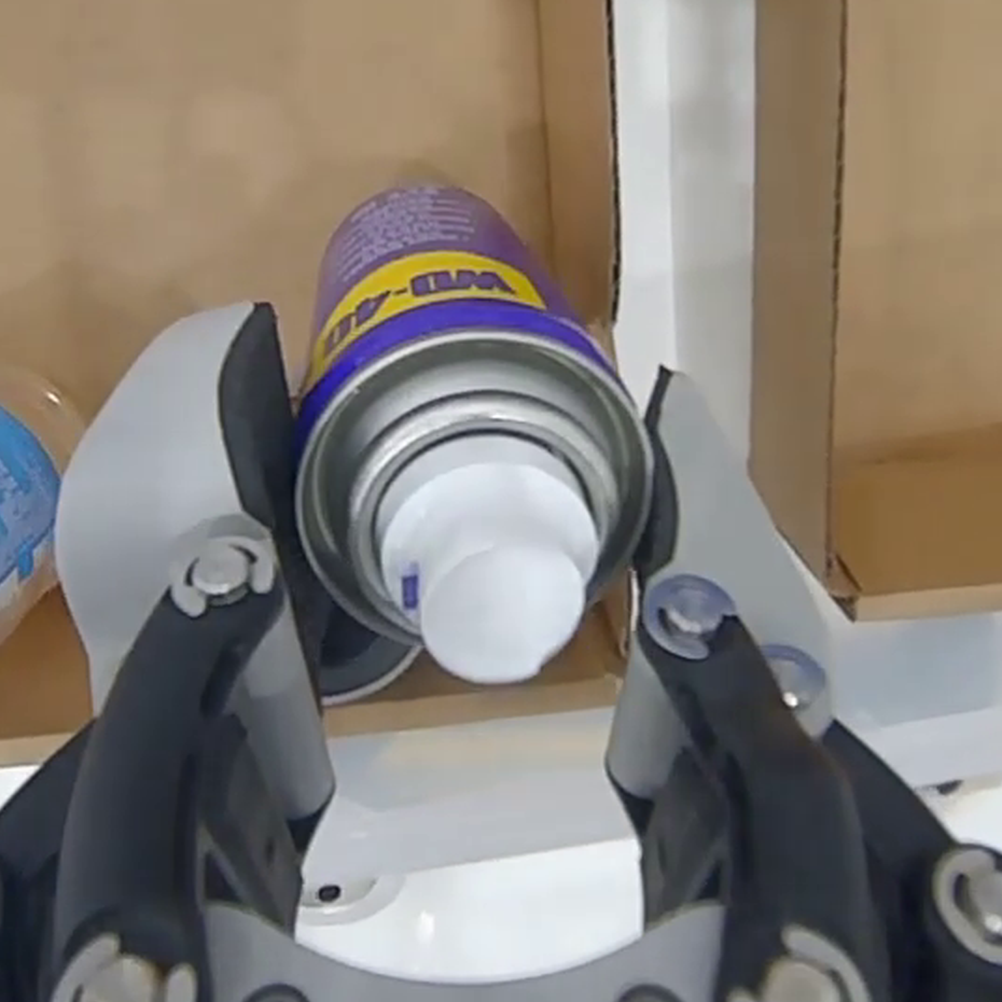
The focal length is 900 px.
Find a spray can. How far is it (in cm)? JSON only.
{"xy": [476, 471], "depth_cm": 10.2}
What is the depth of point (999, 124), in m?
0.220
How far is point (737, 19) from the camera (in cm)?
21.1
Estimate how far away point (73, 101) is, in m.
0.206
